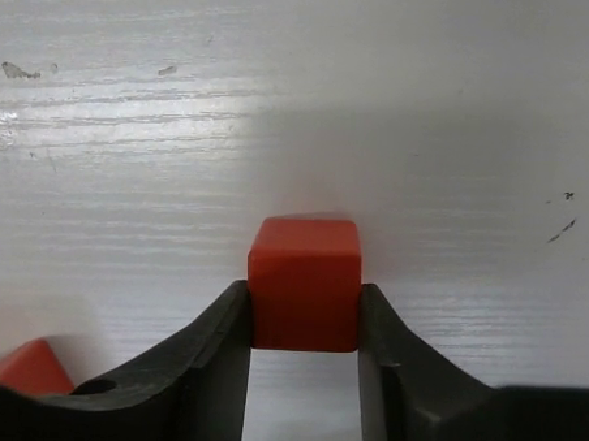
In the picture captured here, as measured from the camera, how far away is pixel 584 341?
6.57 inches

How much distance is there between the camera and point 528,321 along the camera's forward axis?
166 mm

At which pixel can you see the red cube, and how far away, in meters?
(304, 281), 0.134 meters

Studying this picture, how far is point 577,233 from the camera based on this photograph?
15.6cm

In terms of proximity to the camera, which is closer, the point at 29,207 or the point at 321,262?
the point at 321,262

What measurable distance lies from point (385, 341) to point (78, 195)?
4.36 inches

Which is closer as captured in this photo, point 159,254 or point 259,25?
point 259,25

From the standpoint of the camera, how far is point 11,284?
172 millimetres

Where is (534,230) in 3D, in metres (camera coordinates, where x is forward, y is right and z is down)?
(0.157, 0.076, 0.003)

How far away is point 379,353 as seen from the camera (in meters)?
0.09

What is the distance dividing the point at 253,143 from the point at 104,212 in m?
0.05

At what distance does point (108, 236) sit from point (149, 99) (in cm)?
4.5

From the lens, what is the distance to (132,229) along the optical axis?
164mm

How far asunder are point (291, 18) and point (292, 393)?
12.2 centimetres

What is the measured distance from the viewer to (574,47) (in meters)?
0.14

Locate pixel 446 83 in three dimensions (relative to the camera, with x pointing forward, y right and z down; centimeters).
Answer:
(14.6, 4.4, -4.0)

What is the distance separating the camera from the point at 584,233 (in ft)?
0.51
